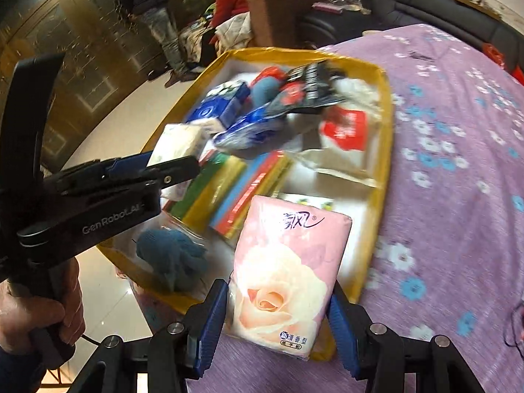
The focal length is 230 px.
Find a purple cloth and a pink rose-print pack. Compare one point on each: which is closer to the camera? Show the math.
Purple cloth: at (447, 88), depth ≈ 23.4 cm
Pink rose-print pack: at (291, 247), depth ≈ 10.8 cm
Depths: 10.8 < 23.4
Closer to the camera: pink rose-print pack
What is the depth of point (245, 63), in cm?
27.2
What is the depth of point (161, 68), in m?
2.009
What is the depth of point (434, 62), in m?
0.263
